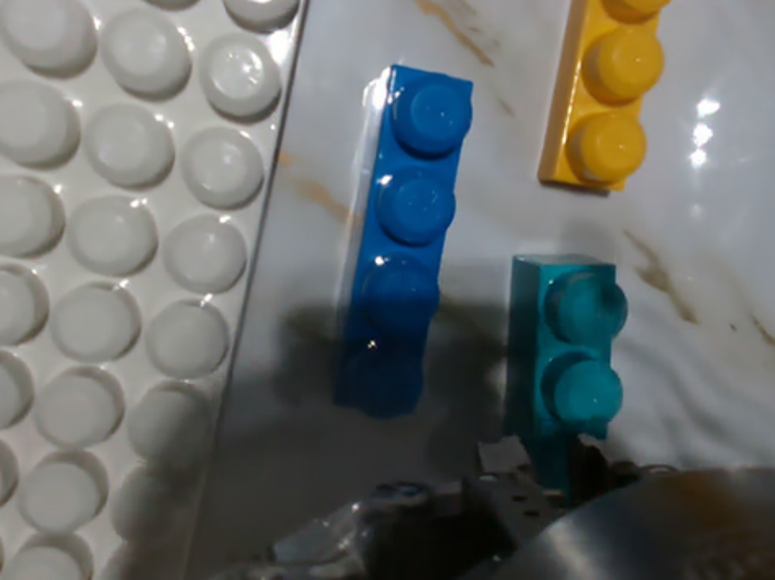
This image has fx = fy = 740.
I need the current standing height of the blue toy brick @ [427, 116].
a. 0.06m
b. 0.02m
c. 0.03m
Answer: a
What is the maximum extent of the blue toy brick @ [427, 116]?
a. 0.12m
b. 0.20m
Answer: a
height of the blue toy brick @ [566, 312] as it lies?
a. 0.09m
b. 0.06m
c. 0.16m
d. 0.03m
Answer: b
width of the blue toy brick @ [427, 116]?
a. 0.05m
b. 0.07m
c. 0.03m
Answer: c
